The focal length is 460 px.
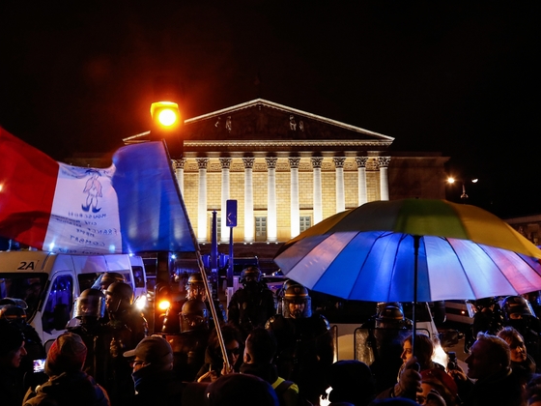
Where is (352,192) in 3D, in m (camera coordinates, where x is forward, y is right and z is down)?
(46.52, 8.32, -1.04)

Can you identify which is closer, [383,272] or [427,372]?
[427,372]

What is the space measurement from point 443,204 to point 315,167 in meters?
41.5

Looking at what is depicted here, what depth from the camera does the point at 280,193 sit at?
1821 inches

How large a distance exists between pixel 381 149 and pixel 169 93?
135 ft

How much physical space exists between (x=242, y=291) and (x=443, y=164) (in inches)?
1721

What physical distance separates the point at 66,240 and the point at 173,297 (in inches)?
147

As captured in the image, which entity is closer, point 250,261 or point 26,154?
point 26,154

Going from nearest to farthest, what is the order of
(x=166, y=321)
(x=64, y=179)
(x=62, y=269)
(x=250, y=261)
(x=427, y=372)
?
(x=427, y=372) < (x=64, y=179) < (x=166, y=321) < (x=62, y=269) < (x=250, y=261)

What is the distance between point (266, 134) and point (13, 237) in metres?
41.2

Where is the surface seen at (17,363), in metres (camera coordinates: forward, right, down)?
(3.29, -1.81, 1.15)

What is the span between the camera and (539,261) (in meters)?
3.52

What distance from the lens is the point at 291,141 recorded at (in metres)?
43.8

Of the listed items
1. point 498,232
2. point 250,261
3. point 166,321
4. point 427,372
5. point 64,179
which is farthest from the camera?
point 250,261

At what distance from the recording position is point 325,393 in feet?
13.5

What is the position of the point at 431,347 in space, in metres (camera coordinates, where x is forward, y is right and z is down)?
(3.60, 1.27, 1.14)

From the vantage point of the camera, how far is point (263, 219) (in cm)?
4541

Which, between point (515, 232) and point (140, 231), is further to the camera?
point (140, 231)

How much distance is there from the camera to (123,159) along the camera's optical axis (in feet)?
12.6

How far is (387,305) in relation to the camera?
17.4ft

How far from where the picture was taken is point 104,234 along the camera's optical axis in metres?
3.84

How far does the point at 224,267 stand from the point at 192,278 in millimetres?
14733

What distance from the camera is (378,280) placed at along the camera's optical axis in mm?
4062
